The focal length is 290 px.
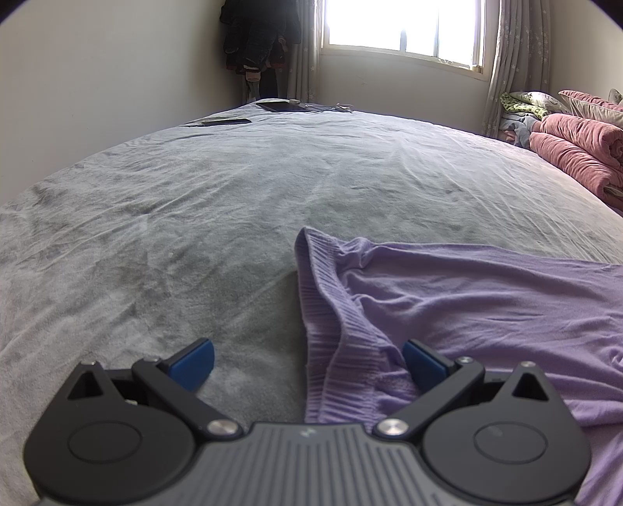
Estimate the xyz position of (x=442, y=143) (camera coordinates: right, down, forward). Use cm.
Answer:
(39.3, -37.9, 72.0)

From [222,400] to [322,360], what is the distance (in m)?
0.051

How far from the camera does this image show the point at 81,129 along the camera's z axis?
3.060 ft

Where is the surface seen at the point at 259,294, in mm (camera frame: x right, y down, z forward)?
(-30, 13, 183)

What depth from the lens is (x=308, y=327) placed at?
148 mm

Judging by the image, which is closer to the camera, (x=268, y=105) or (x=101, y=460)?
(x=101, y=460)

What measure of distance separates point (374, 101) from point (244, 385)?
8.288 feet

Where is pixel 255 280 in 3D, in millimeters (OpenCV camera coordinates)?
(-35, 4, 194)

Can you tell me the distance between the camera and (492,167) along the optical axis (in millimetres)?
553

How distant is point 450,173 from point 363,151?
6.63 inches

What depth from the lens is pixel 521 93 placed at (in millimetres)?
1414

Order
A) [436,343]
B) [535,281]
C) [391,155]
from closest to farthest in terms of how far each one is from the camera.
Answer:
[436,343], [535,281], [391,155]

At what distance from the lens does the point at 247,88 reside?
205.4 centimetres

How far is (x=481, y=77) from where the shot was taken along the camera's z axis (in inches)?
65.98

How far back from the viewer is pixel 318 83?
2064 mm

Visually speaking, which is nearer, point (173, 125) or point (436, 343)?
point (436, 343)

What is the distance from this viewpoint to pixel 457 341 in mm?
143

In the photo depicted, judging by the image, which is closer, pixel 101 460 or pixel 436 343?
pixel 101 460

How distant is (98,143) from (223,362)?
152.7 cm

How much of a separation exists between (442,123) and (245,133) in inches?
81.40

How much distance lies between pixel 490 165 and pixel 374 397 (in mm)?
695

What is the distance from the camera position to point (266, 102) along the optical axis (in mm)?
1255

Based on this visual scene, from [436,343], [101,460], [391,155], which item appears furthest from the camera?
[391,155]
